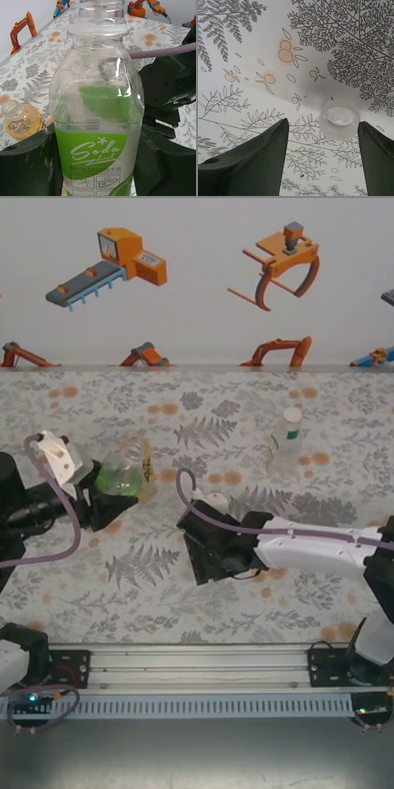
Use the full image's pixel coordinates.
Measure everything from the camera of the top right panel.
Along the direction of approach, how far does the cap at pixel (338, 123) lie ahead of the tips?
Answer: 1.3 centimeters in the pointing direction.
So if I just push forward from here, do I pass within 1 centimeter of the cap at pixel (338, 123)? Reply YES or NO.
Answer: NO
